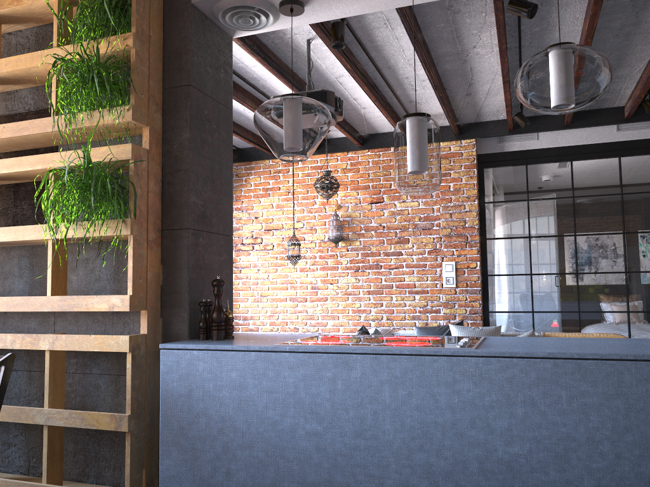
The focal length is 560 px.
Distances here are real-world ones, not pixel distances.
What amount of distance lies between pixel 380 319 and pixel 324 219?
1.25 m

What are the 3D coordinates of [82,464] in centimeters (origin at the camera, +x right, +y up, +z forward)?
(-115, -103, 266)

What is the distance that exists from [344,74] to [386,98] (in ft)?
2.26

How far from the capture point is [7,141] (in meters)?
2.75

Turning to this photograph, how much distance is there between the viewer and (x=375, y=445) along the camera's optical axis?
78.5 inches

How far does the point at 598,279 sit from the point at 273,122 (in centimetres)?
418

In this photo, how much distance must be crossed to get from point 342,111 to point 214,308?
1.82m

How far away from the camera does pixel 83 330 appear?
8.92 ft

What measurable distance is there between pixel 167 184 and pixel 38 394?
4.08ft

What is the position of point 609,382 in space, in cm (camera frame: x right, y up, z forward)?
(89, -42, 176)

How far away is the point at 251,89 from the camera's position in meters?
4.67

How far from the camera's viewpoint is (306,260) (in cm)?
624

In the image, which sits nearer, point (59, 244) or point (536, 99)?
point (536, 99)

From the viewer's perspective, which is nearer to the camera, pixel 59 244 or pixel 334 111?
pixel 59 244

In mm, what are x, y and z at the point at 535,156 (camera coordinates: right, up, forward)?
(2118, 909, 5666)

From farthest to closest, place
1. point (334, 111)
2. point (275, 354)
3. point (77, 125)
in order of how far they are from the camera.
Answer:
point (334, 111)
point (77, 125)
point (275, 354)

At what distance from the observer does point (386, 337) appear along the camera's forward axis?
2.48m

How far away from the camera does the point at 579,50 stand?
2.09 metres

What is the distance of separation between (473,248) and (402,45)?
2460 mm

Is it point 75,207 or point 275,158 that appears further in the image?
point 275,158

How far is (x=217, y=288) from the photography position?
8.14 feet

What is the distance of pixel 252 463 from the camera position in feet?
7.04

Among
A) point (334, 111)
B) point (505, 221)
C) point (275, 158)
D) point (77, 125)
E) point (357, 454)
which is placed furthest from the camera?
point (275, 158)
